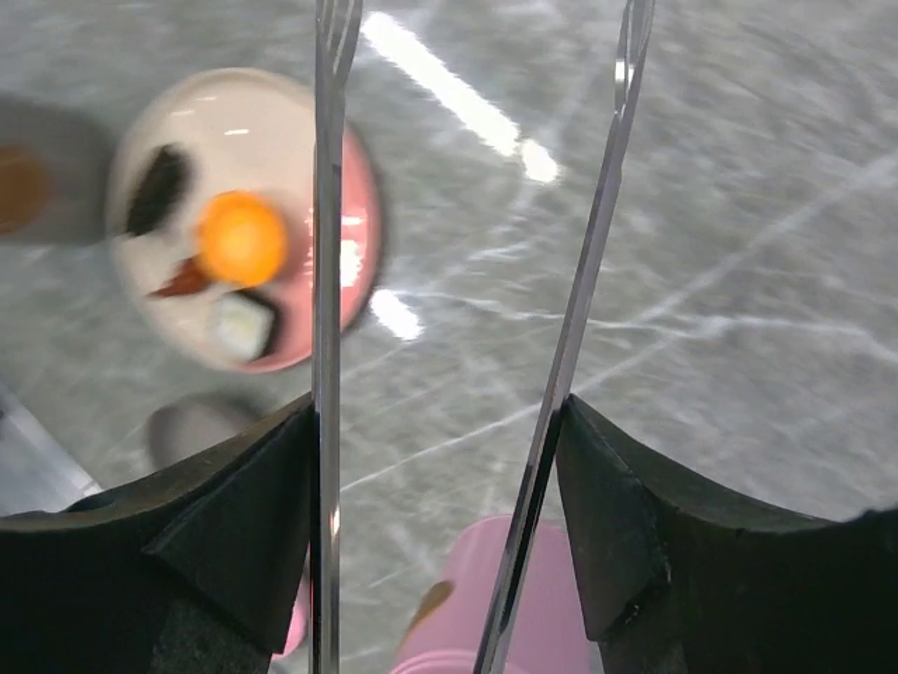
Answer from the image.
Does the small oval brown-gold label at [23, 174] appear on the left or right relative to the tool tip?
It's left for the small oval brown-gold label at [23, 174].
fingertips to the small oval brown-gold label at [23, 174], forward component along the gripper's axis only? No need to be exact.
Around 213mm forward.
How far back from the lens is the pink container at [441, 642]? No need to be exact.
Close to 262mm.
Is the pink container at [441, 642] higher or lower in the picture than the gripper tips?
The pink container at [441, 642] is lower in the picture.
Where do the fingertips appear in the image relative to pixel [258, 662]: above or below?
The fingertips appear above pixel [258, 662] in the image.
